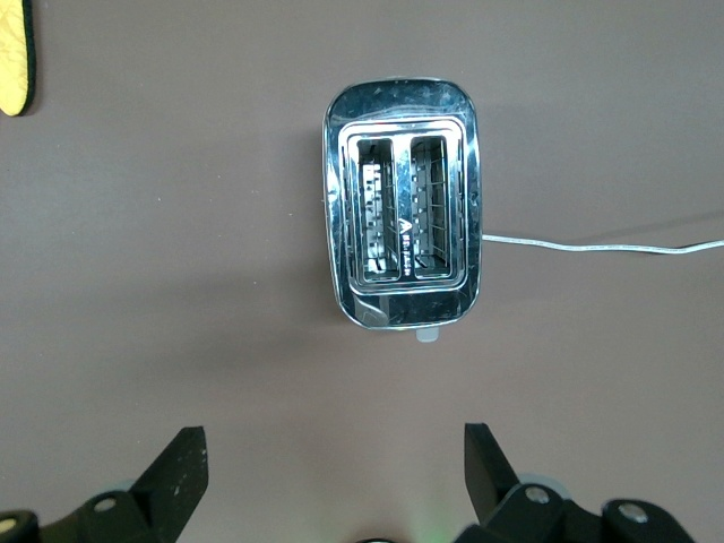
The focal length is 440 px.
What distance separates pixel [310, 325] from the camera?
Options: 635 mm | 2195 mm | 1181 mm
635 mm
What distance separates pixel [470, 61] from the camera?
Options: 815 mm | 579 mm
579 mm
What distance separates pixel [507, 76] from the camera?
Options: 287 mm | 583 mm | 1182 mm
583 mm
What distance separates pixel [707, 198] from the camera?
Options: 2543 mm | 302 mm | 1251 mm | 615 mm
615 mm
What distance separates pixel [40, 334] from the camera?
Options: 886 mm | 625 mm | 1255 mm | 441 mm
625 mm
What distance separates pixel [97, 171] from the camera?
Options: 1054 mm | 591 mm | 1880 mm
591 mm
